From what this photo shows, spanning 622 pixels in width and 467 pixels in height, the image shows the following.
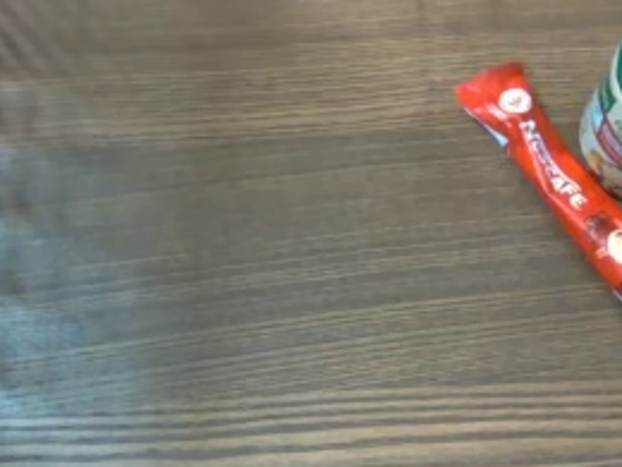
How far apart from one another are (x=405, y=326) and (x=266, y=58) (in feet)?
0.483

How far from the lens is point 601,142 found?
319 mm

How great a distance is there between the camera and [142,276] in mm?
345

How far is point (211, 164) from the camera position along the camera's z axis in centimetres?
36.3

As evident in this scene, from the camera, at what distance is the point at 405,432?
312 millimetres

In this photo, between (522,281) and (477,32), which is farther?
(477,32)

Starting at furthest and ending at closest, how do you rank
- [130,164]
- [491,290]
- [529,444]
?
1. [130,164]
2. [491,290]
3. [529,444]

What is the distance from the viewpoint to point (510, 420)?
310mm

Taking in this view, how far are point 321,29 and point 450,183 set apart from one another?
10.1cm

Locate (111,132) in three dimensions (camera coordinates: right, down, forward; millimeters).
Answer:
(-90, -46, 372)

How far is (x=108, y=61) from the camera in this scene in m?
0.387

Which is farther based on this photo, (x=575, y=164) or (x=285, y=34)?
(x=285, y=34)

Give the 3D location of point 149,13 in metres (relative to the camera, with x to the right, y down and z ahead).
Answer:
(-0.077, -0.107, 0.396)

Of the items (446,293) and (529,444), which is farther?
(446,293)

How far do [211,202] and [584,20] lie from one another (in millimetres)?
202

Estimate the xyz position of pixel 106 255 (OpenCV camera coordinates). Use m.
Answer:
(-0.088, 0.010, 0.350)

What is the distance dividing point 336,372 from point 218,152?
0.116 m

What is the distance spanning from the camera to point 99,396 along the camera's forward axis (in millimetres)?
328

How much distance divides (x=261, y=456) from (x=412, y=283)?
0.095 m

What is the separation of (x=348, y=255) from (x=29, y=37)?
19.0cm

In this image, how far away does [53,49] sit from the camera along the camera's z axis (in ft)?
1.285

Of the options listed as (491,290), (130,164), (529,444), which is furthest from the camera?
(130,164)

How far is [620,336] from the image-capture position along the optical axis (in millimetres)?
318
